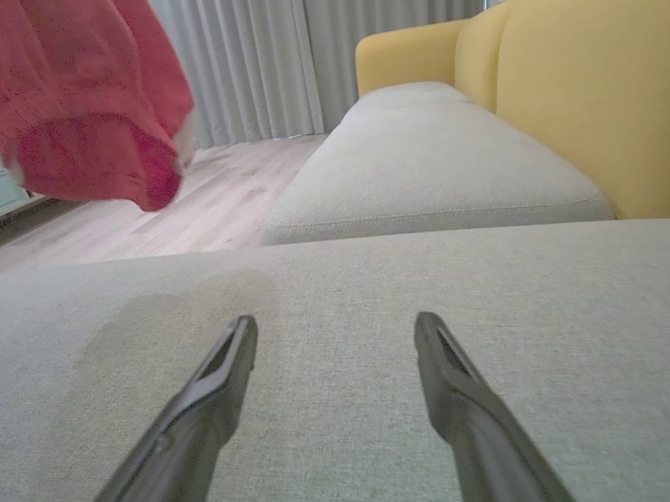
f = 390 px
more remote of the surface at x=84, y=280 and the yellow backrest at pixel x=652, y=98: The yellow backrest at pixel x=652, y=98.
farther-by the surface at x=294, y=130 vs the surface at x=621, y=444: 353cm.
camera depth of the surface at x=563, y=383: 21cm.
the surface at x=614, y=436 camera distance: 18cm.
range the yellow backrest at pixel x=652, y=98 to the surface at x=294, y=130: 338cm.
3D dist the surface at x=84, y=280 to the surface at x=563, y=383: 46cm.
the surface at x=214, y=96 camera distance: 369cm.
